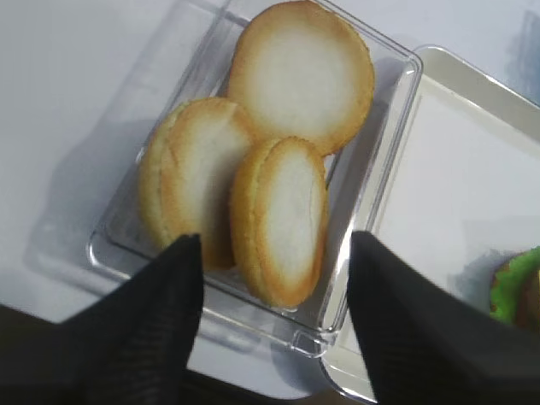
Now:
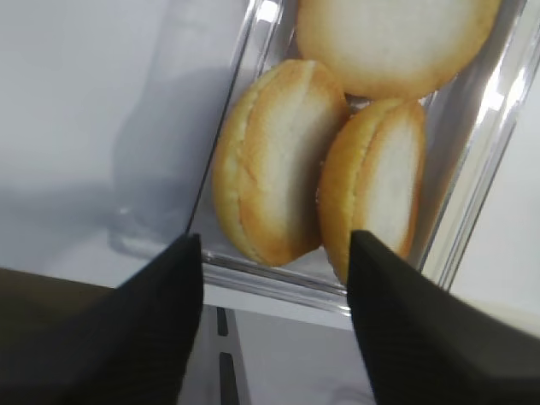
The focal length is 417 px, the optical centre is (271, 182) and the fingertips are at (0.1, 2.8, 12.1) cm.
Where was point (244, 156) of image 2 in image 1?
[170, 140]
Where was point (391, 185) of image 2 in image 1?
[293, 202]
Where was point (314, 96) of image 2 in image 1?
[234, 128]
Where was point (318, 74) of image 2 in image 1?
[239, 114]
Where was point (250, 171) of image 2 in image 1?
[174, 155]
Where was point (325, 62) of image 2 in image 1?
[245, 110]
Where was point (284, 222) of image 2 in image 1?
[198, 219]
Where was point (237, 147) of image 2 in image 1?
[166, 131]
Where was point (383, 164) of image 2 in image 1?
[284, 175]
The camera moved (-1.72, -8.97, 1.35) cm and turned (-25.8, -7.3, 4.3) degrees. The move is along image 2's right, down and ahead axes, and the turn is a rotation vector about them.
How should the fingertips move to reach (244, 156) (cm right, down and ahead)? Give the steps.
Match in image 1: (170, 140)
Lens distortion: small
Without the rotation = (170, 140) rotated by (25.8, 7.3, -4.3) degrees = (203, -63)
Shift in y = -63 − 156 = -219 px
Pixels from centre = -63 − 182 = -245 px
Depth = (focal length × move down − pixels from centre × move ahead) ÷ shift = (417 × (-8.97) − (-245) × 1.35) ÷ (-219) = (-3740.49 − (-330.75)) ÷ (-219) = -3409.74 ÷ (-219) = 15.6 cm
Right of the camera = (x − centre x) × depth ÷ focal length = (244 − 271) × 15.6 ÷ 417 = -1.0 cm
Down from the camera = (y − centre y) × depth ÷ focal length = (156 − 182) × 15.6 ÷ 417 = -1.0 cm
Offset = (right, down, depth) − fingertips = (-1.0, -1.0, 15.6) − (0.1, 2.8, 12.1) = (-1.1, -3.8, 3.5) cm
Would closing now pinch that exact spot? no
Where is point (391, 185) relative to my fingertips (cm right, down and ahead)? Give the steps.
Match in image 1: (293, 202)
Lens distortion: small
Without the rotation = (293, 202) rotated by (25.8, 7.3, -4.3) degrees = (346, -1)
Shift in y = -1 − 185 = -186 px
Pixels from centre = -1 − 182 = -183 px
Depth = (focal length × move down − pixels from centre × move ahead) ÷ shift = (417 × (-8.97) − (-183) × 1.35) ÷ (-186) = (-3740.49 − (-247.05)) ÷ (-186) = -3493.44 ÷ (-186) = 18.8 cm
Right of the camera = (x − centre x) × depth ÷ focal length = (391 − 271) × 18.8 ÷ 417 = 5.4 cm
Down from the camera = (y − centre y) × depth ÷ focal length = (185 − 182) × 18.8 ÷ 417 = 0.1 cm
Offset = (right, down, depth) − fingertips = (5.4, 0.1, 18.8) − (0.1, 2.8, 12.1) = (5.3, -2.7, 6.7) cm
Would closing now pinch that exact spot? no
